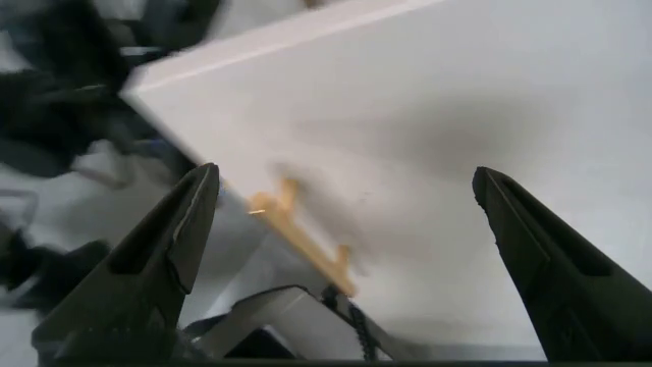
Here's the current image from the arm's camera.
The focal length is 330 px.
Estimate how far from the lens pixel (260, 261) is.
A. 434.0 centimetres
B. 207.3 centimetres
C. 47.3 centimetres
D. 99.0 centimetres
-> D
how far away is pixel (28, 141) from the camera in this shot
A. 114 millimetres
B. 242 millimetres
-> B
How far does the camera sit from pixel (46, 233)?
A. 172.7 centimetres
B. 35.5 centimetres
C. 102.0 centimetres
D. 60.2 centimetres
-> D
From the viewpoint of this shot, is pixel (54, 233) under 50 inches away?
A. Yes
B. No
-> A
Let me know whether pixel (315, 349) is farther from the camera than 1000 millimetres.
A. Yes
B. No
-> B
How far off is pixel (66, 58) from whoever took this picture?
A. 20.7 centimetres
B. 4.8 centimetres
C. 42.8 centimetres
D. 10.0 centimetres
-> A
